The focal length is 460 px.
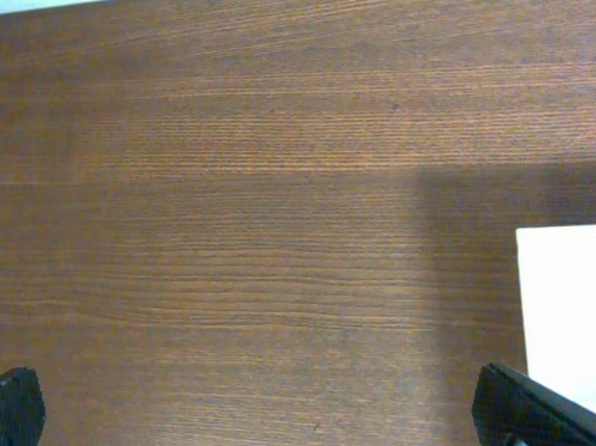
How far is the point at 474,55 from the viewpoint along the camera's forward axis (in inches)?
12.45

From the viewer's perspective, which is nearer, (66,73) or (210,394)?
(210,394)

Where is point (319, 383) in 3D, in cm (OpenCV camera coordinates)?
(1.3, 10.4, 29.7)

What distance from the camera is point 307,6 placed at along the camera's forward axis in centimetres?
33.7

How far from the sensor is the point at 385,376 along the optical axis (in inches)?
11.55

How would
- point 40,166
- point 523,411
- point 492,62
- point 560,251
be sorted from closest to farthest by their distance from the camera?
1. point 523,411
2. point 560,251
3. point 492,62
4. point 40,166

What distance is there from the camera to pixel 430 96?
316 mm

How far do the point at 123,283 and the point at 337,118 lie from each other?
19.3cm

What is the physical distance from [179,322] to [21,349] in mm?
128

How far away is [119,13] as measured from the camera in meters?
0.356

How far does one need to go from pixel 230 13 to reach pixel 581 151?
0.849 ft

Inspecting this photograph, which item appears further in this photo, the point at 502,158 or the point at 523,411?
the point at 502,158

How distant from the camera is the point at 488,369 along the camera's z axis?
0.095 meters

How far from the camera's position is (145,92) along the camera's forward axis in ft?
1.129

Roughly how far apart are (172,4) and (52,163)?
0.512ft

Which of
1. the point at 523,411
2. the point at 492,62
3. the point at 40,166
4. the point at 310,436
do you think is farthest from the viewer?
the point at 40,166

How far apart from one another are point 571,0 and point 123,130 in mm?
322

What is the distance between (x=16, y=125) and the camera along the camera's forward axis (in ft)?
1.164

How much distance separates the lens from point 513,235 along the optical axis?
297 millimetres

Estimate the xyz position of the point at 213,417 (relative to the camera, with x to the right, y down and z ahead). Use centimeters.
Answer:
(-5.7, 13.1, 30.2)

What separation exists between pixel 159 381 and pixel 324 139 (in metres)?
0.204

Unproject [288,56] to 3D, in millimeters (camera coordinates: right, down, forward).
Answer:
(-8, -120, 333)
